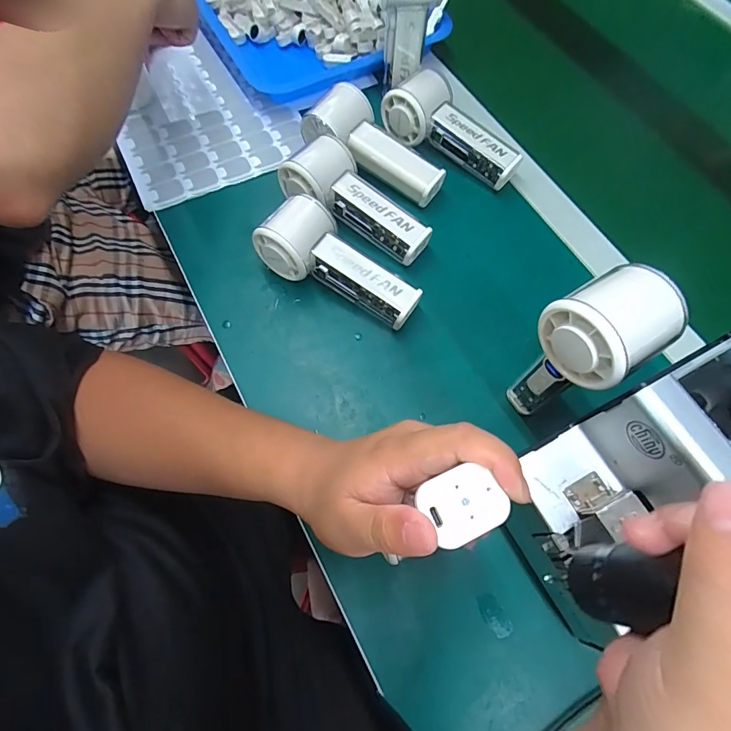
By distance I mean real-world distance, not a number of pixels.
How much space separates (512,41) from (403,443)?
0.82 metres

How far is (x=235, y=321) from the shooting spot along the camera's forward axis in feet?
1.33

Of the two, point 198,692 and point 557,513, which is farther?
point 198,692

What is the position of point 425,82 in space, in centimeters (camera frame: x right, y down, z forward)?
(6.1, -28.6, 43.2)

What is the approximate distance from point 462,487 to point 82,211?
0.72 meters

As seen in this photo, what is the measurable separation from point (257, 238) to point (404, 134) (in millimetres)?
199

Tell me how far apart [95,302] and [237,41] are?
38.4 cm

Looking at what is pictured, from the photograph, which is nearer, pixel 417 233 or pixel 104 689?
pixel 104 689

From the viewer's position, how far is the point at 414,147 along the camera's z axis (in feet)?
1.47

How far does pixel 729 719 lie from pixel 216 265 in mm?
437

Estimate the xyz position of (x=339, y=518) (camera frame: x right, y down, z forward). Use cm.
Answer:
(-1.3, 7.6, 21.1)

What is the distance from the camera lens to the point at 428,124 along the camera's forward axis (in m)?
0.43

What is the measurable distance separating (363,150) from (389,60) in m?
0.12

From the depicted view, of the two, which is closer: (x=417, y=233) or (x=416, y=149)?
(x=417, y=233)

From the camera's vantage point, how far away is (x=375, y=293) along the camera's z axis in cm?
36.9

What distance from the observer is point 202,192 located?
0.44 meters

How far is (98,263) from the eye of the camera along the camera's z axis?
2.038ft

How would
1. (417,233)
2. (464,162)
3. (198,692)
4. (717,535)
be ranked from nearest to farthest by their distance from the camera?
(717,535), (198,692), (417,233), (464,162)

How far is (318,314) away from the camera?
0.40 metres

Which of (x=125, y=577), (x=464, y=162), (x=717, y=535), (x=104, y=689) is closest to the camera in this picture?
(x=717, y=535)

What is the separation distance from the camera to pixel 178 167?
45.7 cm

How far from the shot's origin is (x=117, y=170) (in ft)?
2.42

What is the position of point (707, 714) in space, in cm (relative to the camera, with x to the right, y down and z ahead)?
(9.0, 9.2, 11.3)
